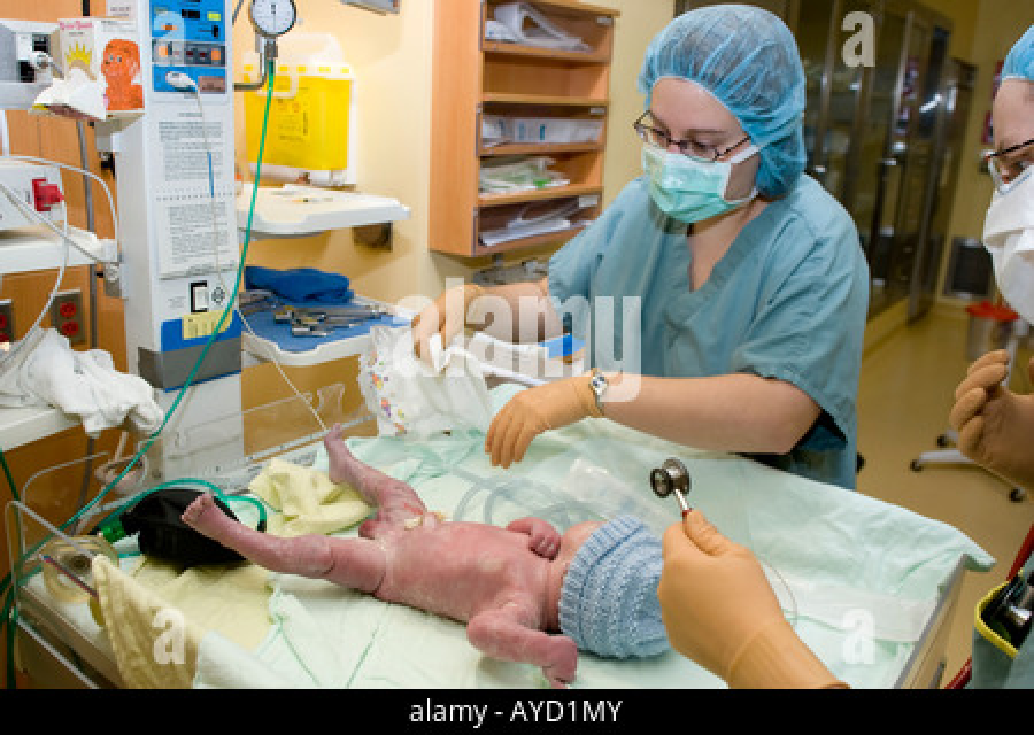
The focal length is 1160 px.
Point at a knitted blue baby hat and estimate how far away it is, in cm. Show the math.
Pixel: (614, 593)
Edge pixels: (612, 655), (619, 517)
Apparent size = √((619 - 612)² + (655 - 517)²) = 138 px
Physical size ≈ 12.8 cm
Depth = focal length · physical size / apparent size = 1160 · 12.8 / 138 = 107.6 cm
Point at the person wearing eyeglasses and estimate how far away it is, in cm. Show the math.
Pixel: (704, 272)
Edge pixels: (667, 437), (759, 10)
Apparent size = √((759 - 667)² + (437 - 10)²) = 437 px
Physical size ≈ 46.3 cm
Depth = focal length · physical size / apparent size = 1160 · 46.3 / 437 = 122.9 cm
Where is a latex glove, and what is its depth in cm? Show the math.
Pixel: (729, 612)
Edge pixels: (665, 534), (791, 685)
Apparent size = √((791 - 665)² + (685 - 534)²) = 197 px
Physical size ≈ 15.1 cm
Depth = focal length · physical size / apparent size = 1160 · 15.1 / 197 = 88.9 cm
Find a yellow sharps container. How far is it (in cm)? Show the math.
Pixel: (304, 115)
Edge pixels: (302, 178), (309, 35)
Apparent size = √((309 - 302)² + (178 - 35)²) = 143 px
Physical size ≈ 22.2 cm
Depth = focal length · physical size / apparent size = 1160 · 22.2 / 143 = 180.1 cm
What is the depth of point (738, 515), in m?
1.269
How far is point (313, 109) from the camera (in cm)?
179.7
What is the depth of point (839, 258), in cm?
121.3
